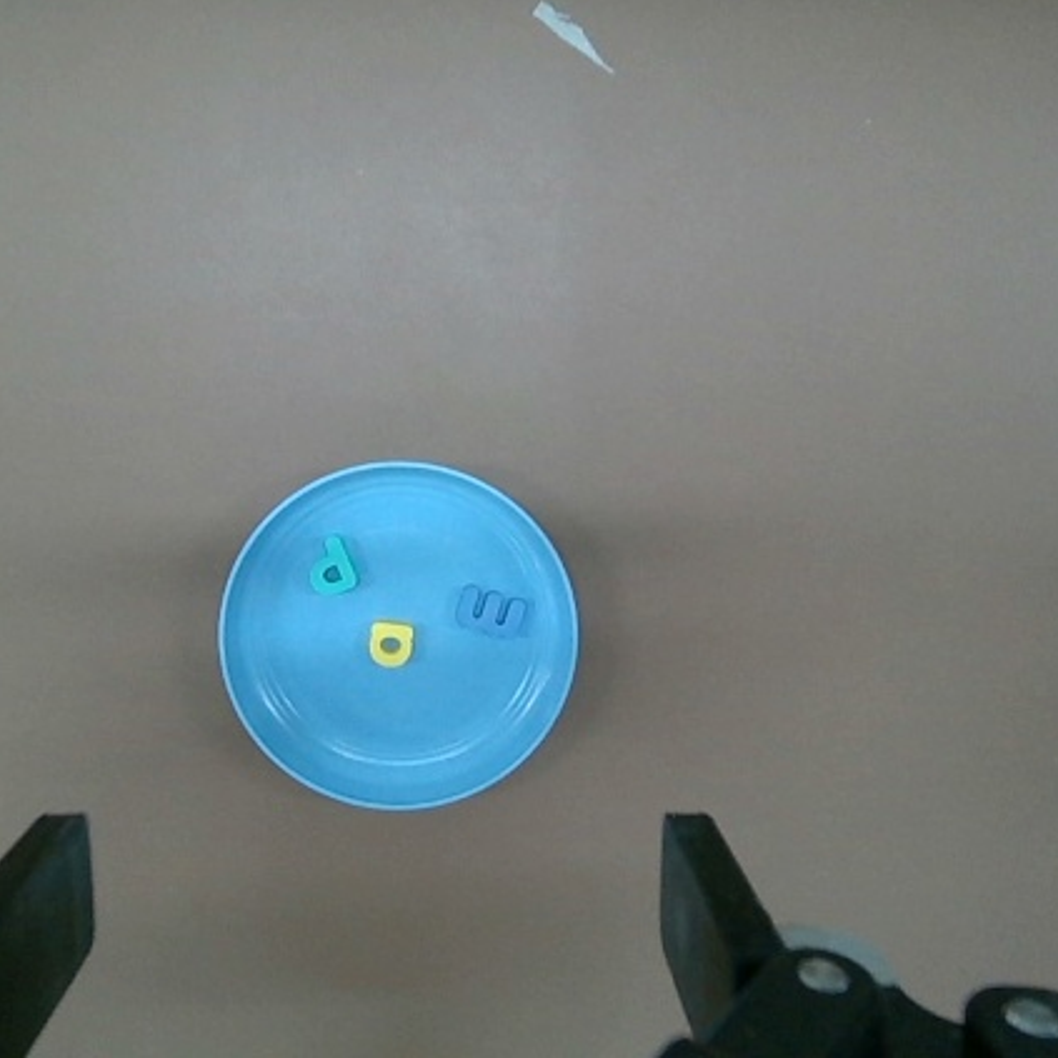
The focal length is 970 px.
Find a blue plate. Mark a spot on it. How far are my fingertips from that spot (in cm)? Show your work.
Where the fingertips would meet: pixel (379, 835), depth ≈ 16.4 cm
Blue plate: pixel (396, 606), depth ≈ 55.0 cm
Forward = object depth − fingertip depth = 55.0 − 16.4 = 38.6 cm
Right of the fingertips ≈ -1.4 cm
Down from the fingertips ≈ 1.6 cm
Total distance = √(forward² + right² + down²) = √(38.6² + (-1.4)² + 1.6²) = 38.7 cm
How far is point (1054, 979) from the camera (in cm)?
59.3
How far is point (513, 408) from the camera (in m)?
0.547
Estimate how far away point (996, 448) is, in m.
0.556
